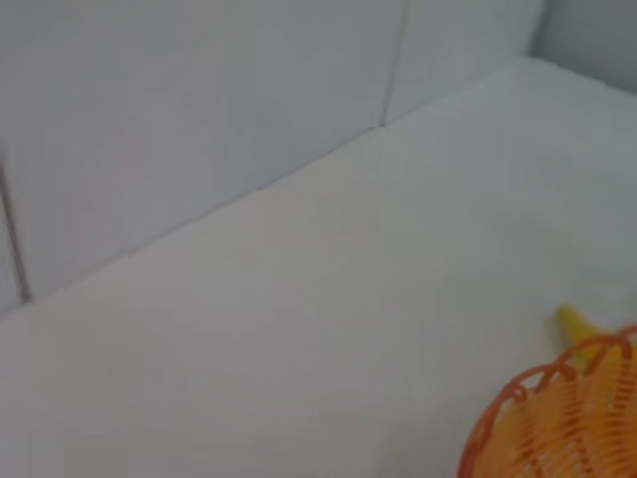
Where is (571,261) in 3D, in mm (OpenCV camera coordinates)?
(220, 17, 517)

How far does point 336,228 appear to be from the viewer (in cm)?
51.8

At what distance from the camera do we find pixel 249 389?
1.230 ft

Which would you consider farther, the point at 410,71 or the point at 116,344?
the point at 410,71

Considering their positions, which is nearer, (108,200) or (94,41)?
(94,41)

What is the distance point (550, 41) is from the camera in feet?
2.985

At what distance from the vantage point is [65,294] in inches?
16.62

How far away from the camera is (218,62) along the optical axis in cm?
43.1

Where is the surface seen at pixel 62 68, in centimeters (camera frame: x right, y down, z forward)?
(-13.9, -9.7, 34.2)

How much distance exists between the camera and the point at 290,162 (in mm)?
565

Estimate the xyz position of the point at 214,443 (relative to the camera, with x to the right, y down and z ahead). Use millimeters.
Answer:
(-55, 114, 343)

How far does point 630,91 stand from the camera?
0.866 meters

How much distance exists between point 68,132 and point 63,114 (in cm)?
1.3

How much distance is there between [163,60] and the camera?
392 millimetres

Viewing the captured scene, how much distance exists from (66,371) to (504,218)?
1.274ft

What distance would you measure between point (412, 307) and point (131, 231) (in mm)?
215

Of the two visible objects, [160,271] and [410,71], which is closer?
[160,271]

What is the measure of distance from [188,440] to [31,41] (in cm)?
23.2

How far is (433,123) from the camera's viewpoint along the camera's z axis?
696mm

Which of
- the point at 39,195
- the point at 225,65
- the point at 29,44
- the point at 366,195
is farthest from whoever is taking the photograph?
the point at 366,195

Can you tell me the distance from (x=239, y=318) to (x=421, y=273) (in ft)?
0.503

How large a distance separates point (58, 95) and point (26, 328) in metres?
0.152

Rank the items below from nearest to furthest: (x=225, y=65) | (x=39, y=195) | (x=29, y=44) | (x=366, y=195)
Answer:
1. (x=29, y=44)
2. (x=39, y=195)
3. (x=225, y=65)
4. (x=366, y=195)
